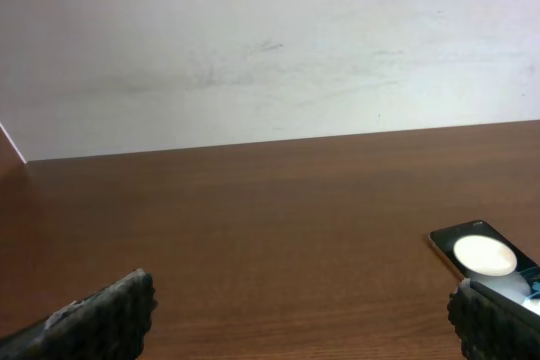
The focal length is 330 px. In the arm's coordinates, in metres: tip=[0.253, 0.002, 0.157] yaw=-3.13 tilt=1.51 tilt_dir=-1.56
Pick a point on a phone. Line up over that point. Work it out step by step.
Phone: at (481, 255)
Spot straight below the gripper: below the image
Error right in the image ≈ 0.157 m
Error up in the image ≈ 0.176 m
Image right, in the arm's axes = (cos(yaw), sin(yaw)) = (cos(-3.13), sin(-3.13)) = (-1.000, -0.012)
Image up, in the arm's axes = (-sin(yaw), cos(yaw)) = (0.012, -1.000)
Move = error right × image right + error up × image up = 0.157 × (-1.000, -0.012) + 0.176 × (0.012, -1.000) = (-0.155, -0.178) m
Goal = tip + move = (0.253, 0.002) + (-0.155, -0.178) = (0.098, -0.176) m
Distance to move = √((-0.155)² + (-0.178)²) = 0.236 m
Lined up before the move (within 0.02 m)? 0.236 ≥ 0.02, so no
